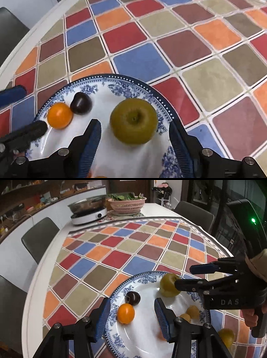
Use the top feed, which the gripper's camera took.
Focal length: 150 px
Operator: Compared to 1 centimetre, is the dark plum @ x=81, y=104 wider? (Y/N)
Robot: Y
